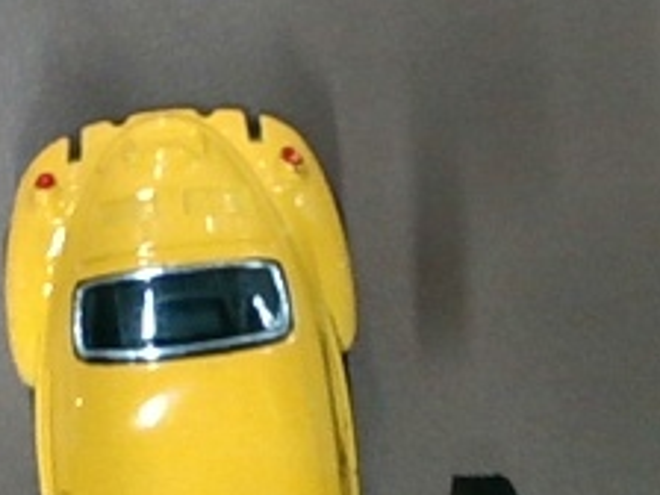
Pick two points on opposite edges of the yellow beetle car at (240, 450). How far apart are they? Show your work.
Physical size ~ 4.0 cm
Endpoints: (38, 468), (355, 440)
Apparent size = sqrt((355 - 38)**2 + (468 - 440)**2) = 318 px
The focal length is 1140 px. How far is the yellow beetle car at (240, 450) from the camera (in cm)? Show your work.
Distance = focal length * physical size / apparent size = 1140 * 4.0 / 318 = 14.3 cm
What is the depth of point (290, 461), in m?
0.137
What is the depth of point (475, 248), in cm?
17.1
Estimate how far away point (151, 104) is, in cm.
16.7
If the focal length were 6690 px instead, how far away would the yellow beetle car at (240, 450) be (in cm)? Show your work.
Distance = focal length * physical size / apparent size = 6690 * 4.0 / 318 = 84.2 cm
